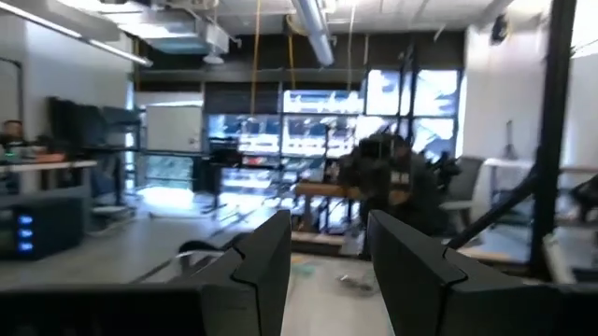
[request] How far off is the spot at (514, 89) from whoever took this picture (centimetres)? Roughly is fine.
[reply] roughly 395cm
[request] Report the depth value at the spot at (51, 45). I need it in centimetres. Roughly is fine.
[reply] roughly 398cm
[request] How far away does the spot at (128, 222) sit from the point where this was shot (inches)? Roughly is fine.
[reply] roughly 165in
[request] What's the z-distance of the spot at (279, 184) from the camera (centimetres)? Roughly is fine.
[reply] roughly 473cm
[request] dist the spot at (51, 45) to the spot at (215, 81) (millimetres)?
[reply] roughly 2161mm
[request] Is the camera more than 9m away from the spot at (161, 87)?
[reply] no
